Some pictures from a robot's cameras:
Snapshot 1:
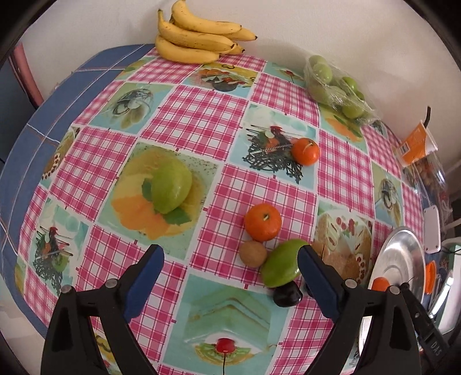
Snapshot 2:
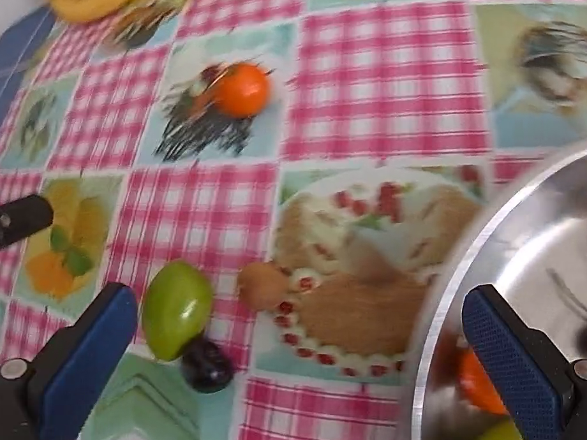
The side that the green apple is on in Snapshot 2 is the left.
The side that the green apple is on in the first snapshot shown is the right.
